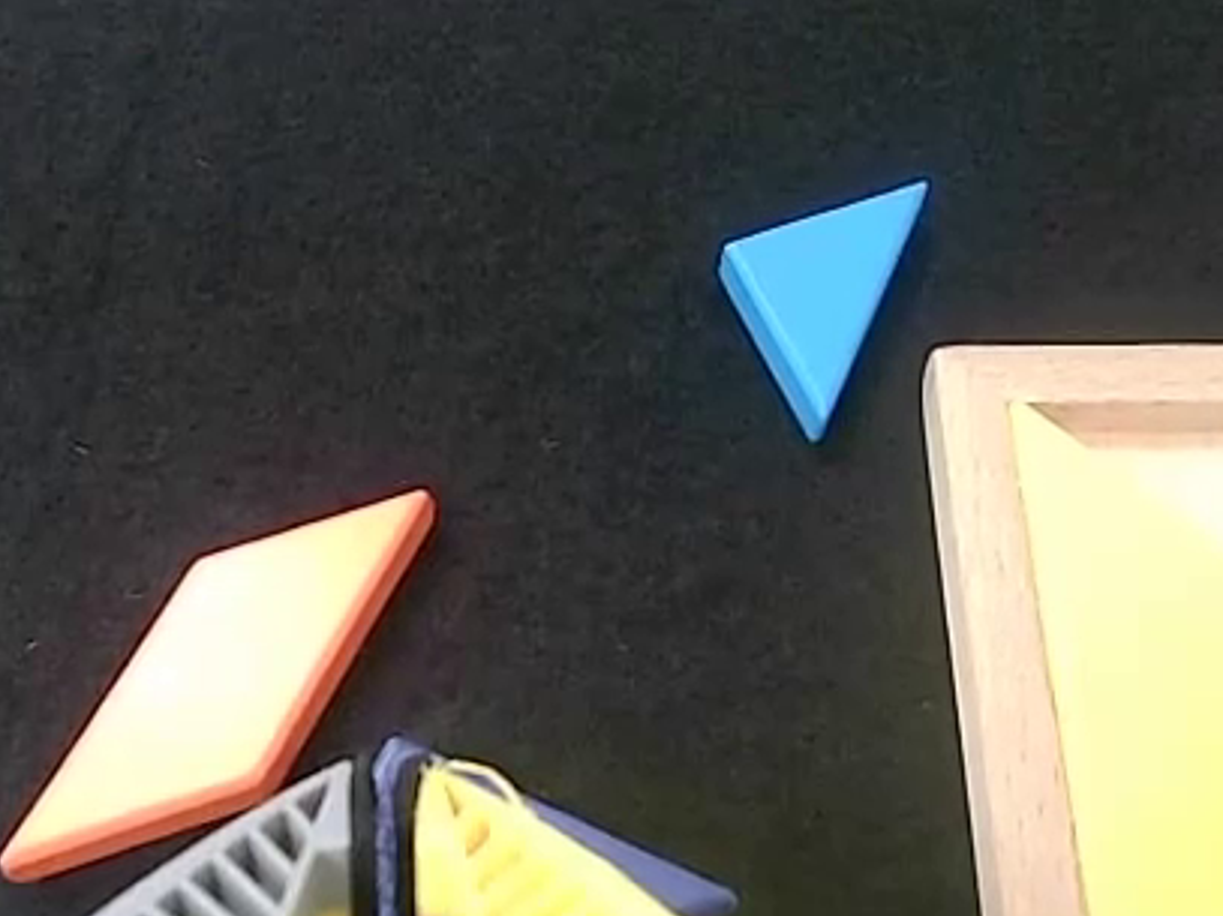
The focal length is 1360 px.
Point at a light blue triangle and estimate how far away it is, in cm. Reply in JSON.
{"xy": [821, 292], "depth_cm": 20.4}
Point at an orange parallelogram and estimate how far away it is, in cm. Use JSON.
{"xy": [226, 671], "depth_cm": 18.6}
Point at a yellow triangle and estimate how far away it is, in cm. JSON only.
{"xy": [1188, 779], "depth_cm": 16.8}
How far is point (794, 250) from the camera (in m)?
0.208
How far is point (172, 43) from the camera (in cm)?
24.8
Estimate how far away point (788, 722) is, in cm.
18.1
